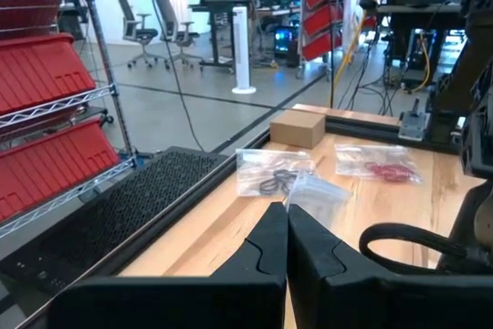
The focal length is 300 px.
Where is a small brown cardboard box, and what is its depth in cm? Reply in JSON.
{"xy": [297, 128], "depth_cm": 68.4}
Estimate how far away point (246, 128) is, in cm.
281.1
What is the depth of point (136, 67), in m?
5.176
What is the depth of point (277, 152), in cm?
65.4
